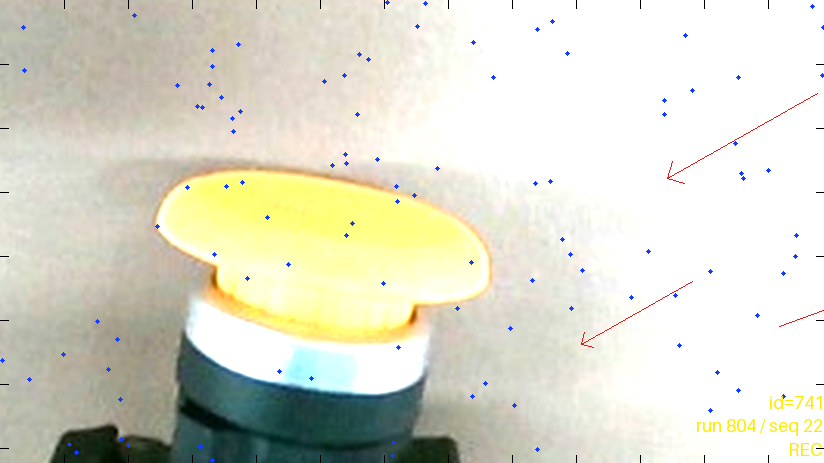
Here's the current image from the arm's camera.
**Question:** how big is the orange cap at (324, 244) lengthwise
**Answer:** Approximately 4.0 centimetres

